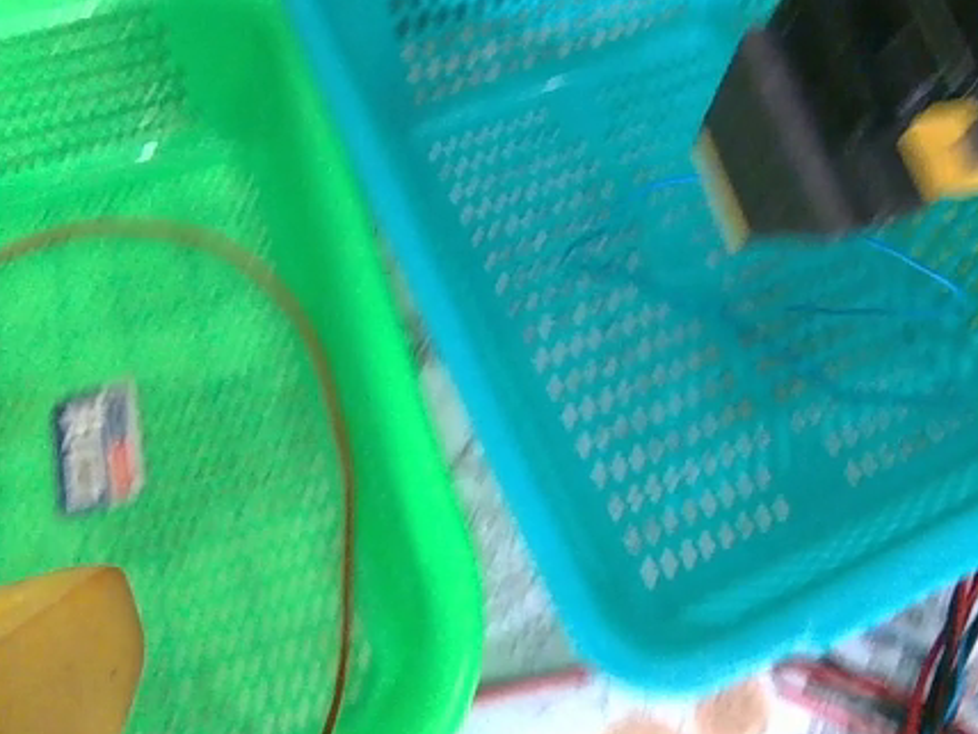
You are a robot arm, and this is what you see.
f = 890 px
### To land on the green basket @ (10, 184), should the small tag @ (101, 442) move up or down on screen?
Up

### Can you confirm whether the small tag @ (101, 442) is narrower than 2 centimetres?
No

